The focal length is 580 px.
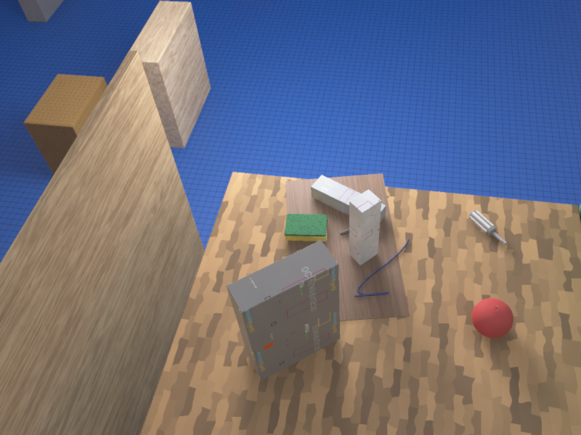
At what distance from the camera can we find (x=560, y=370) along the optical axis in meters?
1.11

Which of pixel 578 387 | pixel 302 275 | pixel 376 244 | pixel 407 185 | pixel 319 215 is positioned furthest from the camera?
pixel 407 185

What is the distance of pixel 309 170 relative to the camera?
2472 millimetres

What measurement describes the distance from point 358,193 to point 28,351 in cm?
77.9

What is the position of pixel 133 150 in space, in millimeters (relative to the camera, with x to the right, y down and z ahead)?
(-354, -152, 1302)

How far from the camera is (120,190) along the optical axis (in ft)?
4.13

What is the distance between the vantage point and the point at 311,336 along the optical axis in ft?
3.65

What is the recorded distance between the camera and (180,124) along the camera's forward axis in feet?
8.31

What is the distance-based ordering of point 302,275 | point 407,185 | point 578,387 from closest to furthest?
point 302,275 → point 578,387 → point 407,185

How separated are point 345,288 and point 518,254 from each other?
39.5 cm

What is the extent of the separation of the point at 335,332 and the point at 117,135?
24.12 inches

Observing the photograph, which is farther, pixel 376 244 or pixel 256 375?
pixel 376 244

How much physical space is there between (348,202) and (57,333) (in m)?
0.69

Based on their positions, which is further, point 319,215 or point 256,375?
point 319,215

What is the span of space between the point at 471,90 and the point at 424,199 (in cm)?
151.2

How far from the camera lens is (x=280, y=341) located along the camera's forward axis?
1.07 metres

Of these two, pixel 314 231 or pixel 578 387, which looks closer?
pixel 578 387

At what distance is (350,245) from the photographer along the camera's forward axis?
1.28m

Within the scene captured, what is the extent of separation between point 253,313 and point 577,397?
2.089 feet

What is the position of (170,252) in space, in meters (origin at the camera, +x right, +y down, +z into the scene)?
(-0.330, 0.097, 1.579)

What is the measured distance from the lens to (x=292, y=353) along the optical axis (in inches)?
44.26

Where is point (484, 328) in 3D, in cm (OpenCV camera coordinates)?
(38.0, 21.8, 112.5)

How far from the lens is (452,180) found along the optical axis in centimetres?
237.4
